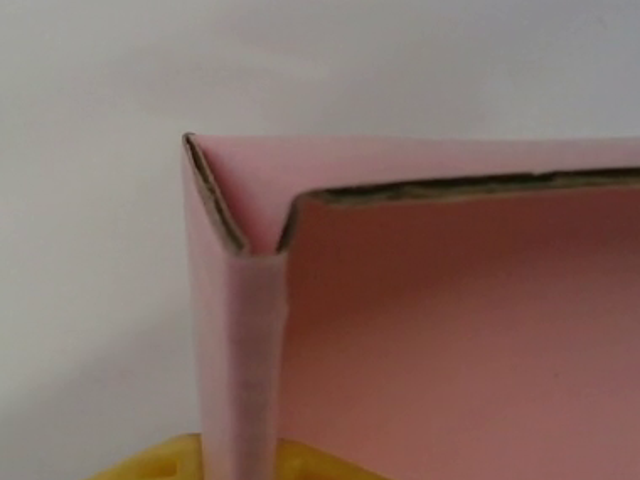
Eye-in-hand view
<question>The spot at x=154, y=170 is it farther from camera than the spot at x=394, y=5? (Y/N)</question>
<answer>N</answer>
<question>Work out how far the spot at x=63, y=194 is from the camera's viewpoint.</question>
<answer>0.264 m</answer>
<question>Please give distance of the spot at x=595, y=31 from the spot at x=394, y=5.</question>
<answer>0.118 m</answer>
